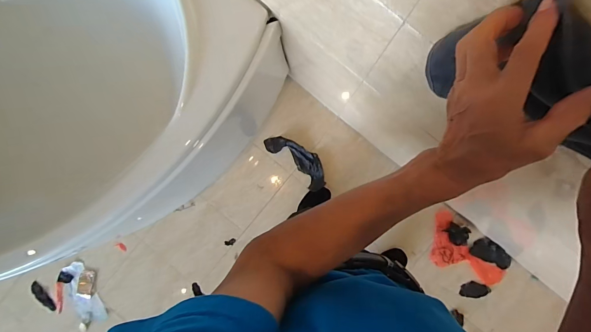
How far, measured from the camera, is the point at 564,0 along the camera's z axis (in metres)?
0.233

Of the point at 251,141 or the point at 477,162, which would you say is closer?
the point at 477,162

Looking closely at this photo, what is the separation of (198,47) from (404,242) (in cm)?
100.0

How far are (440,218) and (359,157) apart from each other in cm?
38.0

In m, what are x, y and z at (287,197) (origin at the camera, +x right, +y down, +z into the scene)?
(-0.033, 0.124, 1.259)

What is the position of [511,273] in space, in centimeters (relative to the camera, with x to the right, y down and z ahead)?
(80.6, 40.0, 120.9)

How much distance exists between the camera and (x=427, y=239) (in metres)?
1.239

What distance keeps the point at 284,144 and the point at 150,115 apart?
1182mm

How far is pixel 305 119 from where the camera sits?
4.306ft

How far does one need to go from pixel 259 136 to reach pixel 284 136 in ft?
0.335

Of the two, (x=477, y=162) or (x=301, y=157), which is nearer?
(x=477, y=162)

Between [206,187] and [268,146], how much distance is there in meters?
0.287

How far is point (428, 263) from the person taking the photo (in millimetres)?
1237

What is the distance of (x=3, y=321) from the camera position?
3.269ft

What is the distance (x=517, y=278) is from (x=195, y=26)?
1360 millimetres

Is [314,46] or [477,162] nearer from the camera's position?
[477,162]

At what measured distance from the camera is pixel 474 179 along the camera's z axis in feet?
0.939

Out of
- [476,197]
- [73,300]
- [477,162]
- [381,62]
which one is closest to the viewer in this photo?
[477,162]

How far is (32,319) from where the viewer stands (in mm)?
1056

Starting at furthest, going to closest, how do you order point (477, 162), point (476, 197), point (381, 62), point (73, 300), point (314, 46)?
point (476, 197) > point (73, 300) > point (314, 46) > point (381, 62) > point (477, 162)

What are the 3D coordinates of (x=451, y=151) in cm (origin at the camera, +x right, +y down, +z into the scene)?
(13.9, -1.3, 28.7)

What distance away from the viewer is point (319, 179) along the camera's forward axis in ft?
4.152

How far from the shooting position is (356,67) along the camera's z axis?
0.668m
